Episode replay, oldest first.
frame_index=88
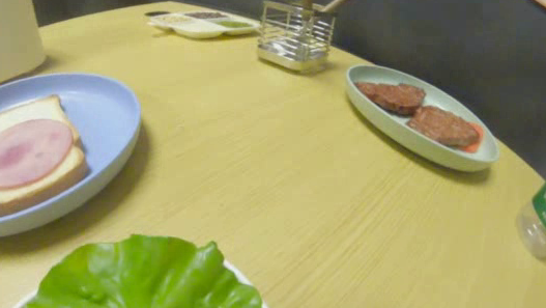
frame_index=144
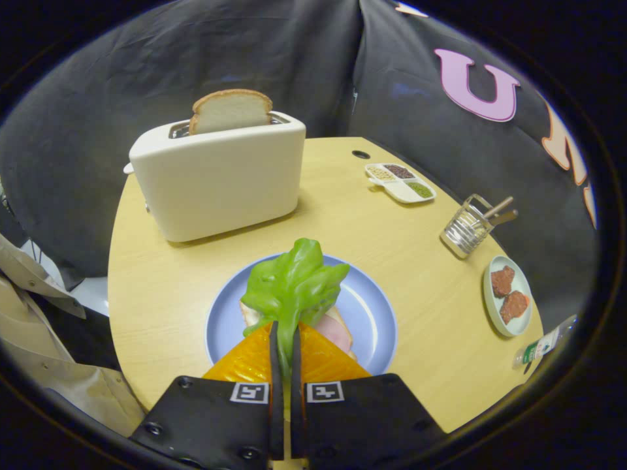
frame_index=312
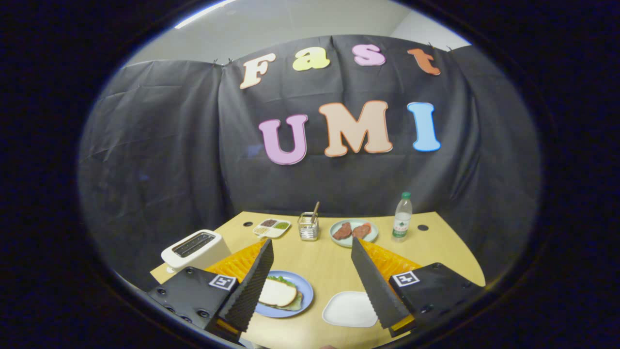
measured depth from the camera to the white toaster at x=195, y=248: 0.325 metres.
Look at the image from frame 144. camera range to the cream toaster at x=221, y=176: 0.223 metres.
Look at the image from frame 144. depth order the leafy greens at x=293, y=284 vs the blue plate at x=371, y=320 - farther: The blue plate.
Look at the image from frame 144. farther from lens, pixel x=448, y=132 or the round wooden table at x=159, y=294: Pixel x=448, y=132.
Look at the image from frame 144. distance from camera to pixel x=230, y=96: 0.171 metres.
